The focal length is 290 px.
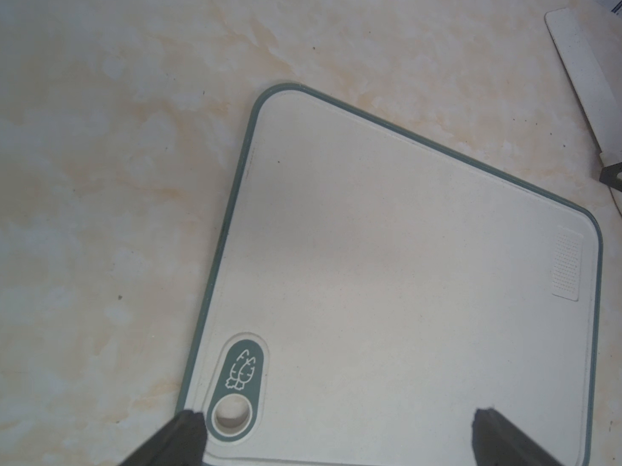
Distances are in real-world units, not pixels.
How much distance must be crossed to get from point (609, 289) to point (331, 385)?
35.6cm

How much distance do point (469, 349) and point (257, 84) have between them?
28.6 cm

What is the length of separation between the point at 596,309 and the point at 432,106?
0.285 metres

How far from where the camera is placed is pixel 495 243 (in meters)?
0.278

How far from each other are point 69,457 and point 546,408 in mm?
398

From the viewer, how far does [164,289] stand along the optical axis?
0.656 ft

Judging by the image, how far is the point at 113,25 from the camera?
217mm

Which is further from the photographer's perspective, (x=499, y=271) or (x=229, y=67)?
(x=499, y=271)

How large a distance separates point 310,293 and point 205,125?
0.473 feet

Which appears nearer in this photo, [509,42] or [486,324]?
[486,324]

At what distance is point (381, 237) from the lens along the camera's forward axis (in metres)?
0.246

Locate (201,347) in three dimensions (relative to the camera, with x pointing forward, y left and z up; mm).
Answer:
(199, 75, -75)

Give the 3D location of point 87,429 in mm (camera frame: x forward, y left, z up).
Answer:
(178, 139, -115)

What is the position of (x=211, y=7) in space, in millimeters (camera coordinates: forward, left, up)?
(238, 78, 167)

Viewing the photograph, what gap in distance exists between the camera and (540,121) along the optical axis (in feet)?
1.056

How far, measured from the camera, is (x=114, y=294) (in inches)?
7.58

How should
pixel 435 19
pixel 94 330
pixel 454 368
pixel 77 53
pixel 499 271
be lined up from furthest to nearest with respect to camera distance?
pixel 435 19
pixel 499 271
pixel 454 368
pixel 77 53
pixel 94 330

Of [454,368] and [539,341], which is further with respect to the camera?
[539,341]

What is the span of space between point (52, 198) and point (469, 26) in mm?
405

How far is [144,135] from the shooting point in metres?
0.211

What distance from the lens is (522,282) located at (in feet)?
0.922

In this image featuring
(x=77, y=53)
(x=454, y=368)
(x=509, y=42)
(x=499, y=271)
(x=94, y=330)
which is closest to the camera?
(x=94, y=330)

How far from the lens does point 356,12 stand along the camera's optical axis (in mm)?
274
